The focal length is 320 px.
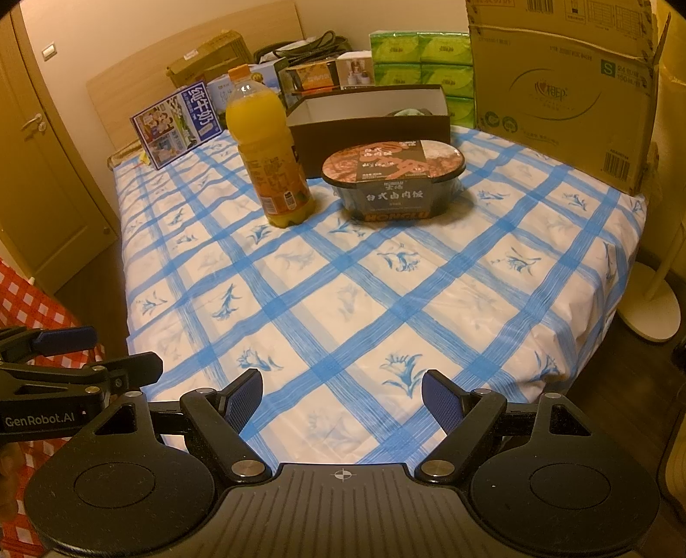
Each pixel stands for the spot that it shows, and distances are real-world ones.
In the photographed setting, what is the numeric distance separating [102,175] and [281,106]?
66.55 inches

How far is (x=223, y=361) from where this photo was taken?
0.365 meters

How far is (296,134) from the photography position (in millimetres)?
558

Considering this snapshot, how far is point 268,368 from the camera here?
350 mm

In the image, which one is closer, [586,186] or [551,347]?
[551,347]

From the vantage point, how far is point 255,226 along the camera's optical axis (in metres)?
0.554

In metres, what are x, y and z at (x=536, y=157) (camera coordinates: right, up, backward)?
(0.399, 0.256, -0.552)

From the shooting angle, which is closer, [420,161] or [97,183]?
[420,161]

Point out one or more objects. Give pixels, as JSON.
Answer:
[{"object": "door", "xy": [45, 171]}]

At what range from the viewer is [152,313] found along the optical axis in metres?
0.452

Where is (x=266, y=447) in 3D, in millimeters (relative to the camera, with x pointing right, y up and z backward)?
(-76, -166, -285)

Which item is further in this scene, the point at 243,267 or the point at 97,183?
the point at 97,183

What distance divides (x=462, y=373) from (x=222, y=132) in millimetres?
1131

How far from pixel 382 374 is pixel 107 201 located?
1.977 m

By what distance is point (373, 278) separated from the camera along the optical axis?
41.5 cm

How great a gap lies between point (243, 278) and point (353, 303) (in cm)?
17.7

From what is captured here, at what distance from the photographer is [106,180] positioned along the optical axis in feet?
4.802

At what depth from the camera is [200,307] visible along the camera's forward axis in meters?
0.438
